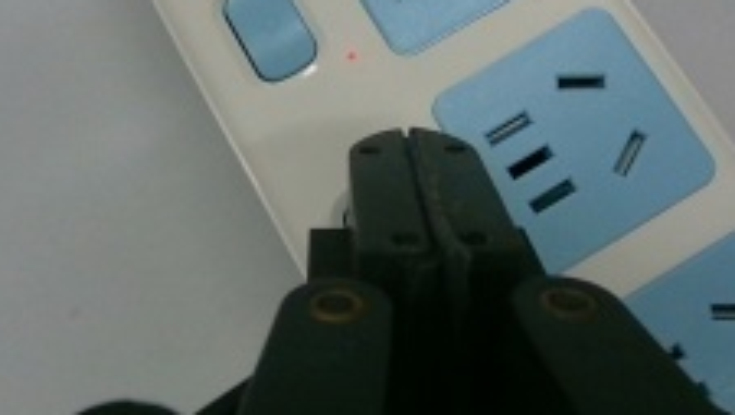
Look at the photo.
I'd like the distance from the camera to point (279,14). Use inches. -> about 4.7 in
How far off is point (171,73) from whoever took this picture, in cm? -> about 14.9 cm
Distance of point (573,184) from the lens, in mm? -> about 114 mm
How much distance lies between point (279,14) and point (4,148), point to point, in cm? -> about 7.2 cm
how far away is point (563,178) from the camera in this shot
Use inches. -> about 4.5 in
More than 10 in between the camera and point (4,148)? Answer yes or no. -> no
